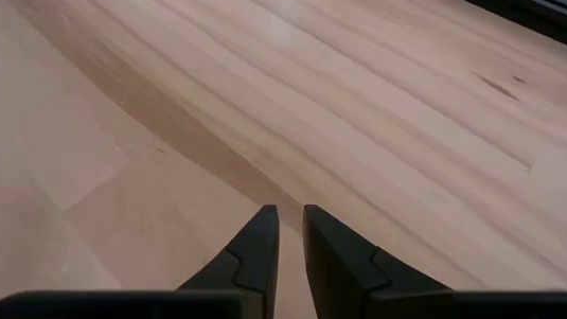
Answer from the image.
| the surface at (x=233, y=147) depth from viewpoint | 0.208 m |
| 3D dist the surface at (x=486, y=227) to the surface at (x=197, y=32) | 0.234 m |
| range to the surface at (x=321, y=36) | 0.270 m |
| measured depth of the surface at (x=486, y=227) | 0.194 m |
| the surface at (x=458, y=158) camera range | 0.217 m |
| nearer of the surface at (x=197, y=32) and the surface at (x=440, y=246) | The surface at (x=440, y=246) |
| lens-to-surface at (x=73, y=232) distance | 0.172 m |
